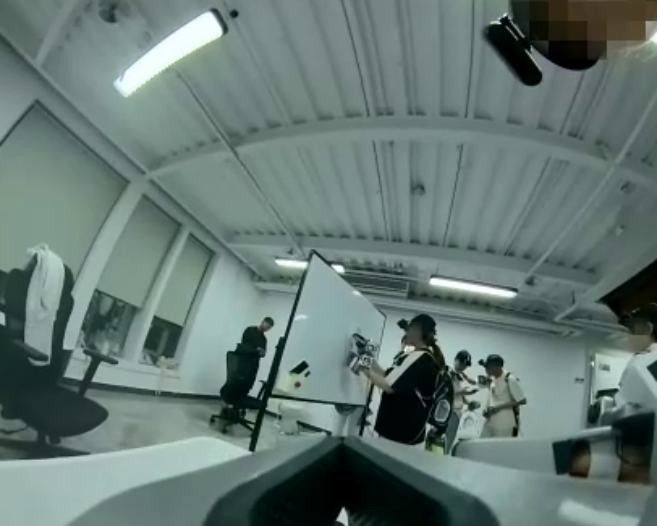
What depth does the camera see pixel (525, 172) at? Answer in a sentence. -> The camera is separated from pixel (525, 172) by 1.70 metres.
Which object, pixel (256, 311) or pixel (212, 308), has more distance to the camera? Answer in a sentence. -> Comparing pixel (212, 308) and pixel (256, 311), the more distant object is pixel (256, 311).
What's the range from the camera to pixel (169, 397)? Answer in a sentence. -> The scene depth at pixel (169, 397) is 2.96 metres.
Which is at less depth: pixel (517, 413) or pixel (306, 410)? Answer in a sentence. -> From the camera's viewpoint, the closer of pixel (517, 413) and pixel (306, 410) is pixel (517, 413).
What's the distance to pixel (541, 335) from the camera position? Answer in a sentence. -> The estimated depth of pixel (541, 335) from the camera is 3.07 metres.
